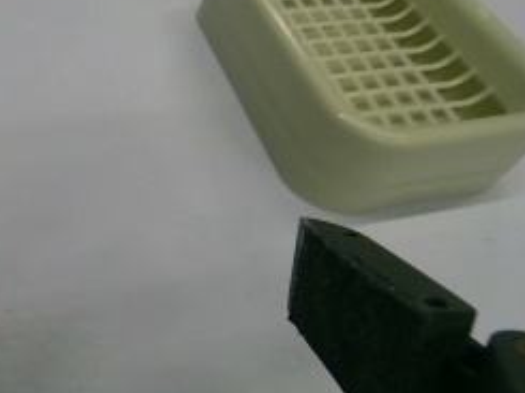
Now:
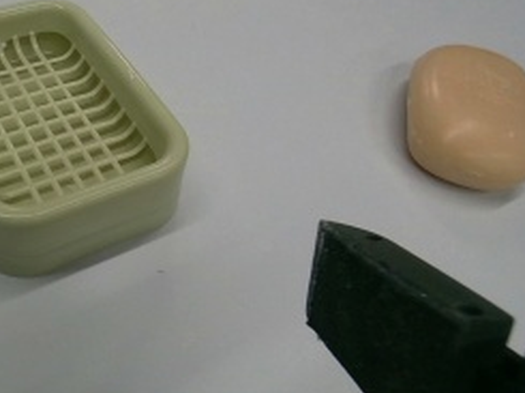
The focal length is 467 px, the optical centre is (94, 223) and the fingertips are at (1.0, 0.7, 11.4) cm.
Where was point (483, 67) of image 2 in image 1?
out of view
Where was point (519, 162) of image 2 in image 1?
out of view
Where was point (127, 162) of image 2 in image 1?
[456, 111]
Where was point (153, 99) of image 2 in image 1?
[513, 43]
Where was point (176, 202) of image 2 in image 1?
[511, 168]
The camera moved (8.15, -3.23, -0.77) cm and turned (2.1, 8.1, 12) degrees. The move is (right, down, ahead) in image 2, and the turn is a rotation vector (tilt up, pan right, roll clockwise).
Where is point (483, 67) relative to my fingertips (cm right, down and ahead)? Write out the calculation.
Match in image 1: out of view, so can't triangulate
Depth by eye ≈ 22.3 cm
Right of the camera ≈ 18.8 cm
Down from the camera ≈ -7.5 cm
From the fingertips = (right, down, depth) - fingertips = (18.8, -7.5, 22.3) - (1.0, 0.7, 11.4) = (17.8, -8.2, 10.9) cm
Between the fingers? no
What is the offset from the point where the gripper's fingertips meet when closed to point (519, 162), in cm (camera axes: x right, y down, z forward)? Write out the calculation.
Match in image 1: out of view, so can't triangulate
Depth by eye ≈ 19.6 cm
Right of the camera ≈ 18.0 cm
Down from the camera ≈ -2.6 cm
From the fingertips = (right, down, depth) - fingertips = (18.0, -2.6, 19.6) - (1.0, 0.7, 11.4) = (17.0, -3.3, 8.2) cm
Between the fingers? no
